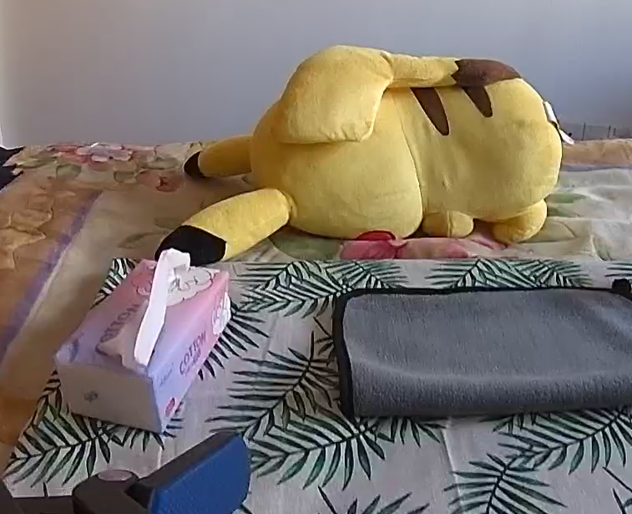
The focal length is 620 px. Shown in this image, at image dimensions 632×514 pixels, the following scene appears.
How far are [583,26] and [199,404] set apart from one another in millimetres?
1585

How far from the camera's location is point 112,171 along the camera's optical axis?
0.923 m

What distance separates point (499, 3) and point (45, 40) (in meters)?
1.327

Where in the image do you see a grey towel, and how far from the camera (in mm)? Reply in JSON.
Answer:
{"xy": [511, 351], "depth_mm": 493}

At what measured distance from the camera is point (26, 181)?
83.7cm

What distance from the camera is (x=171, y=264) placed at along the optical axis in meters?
0.497

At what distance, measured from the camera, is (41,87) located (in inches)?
68.78

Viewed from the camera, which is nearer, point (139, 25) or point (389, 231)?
point (389, 231)

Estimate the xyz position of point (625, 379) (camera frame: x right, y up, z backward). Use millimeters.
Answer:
(239, -96, -435)

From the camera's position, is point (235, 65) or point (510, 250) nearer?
point (510, 250)

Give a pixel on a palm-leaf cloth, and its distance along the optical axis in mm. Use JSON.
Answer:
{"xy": [448, 491], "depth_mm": 377}

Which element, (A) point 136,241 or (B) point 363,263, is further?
(A) point 136,241

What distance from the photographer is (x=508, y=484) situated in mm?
380

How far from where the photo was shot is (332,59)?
705 mm

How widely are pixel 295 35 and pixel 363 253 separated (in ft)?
3.703

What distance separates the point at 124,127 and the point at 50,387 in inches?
57.33

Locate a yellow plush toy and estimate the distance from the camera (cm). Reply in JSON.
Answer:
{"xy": [407, 153], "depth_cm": 72.2}

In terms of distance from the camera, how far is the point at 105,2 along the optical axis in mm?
1625

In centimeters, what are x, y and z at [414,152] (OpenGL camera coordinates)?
(11.4, 12.4, -72.6)

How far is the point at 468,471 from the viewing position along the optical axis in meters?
0.392

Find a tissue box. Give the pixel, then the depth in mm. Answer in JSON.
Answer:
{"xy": [148, 341], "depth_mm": 425}
